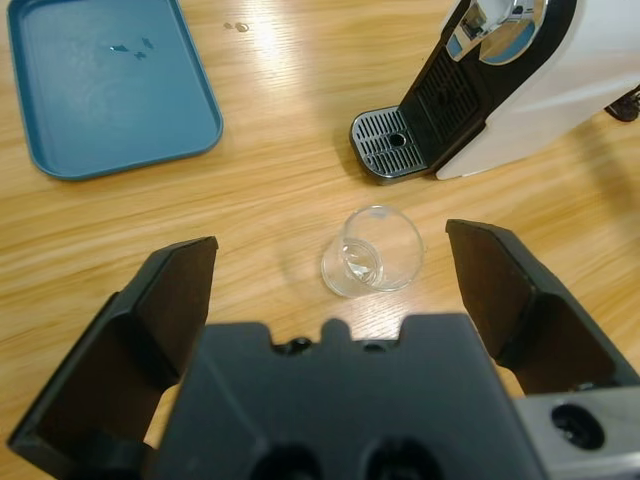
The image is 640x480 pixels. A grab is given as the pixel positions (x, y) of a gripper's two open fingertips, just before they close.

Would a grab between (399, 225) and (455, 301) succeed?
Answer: No

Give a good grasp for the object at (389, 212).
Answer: [[348, 209], [405, 293]]

